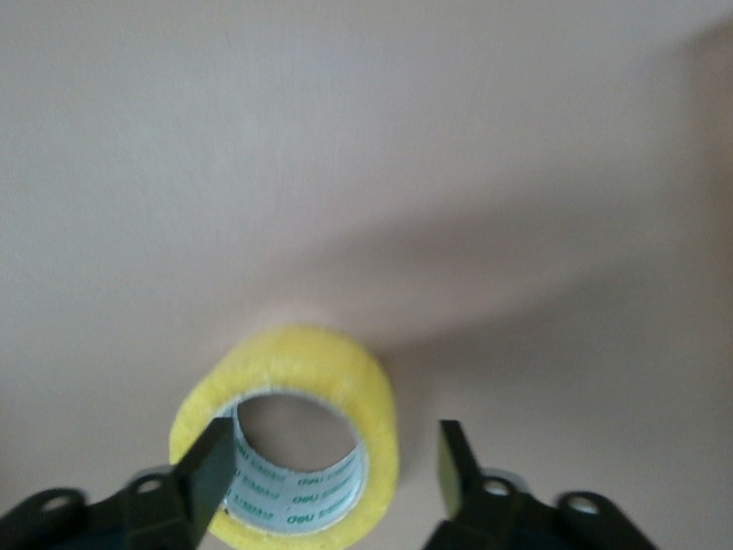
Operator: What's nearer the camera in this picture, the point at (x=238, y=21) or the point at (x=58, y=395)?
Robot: the point at (x=238, y=21)
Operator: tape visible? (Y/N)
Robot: Y
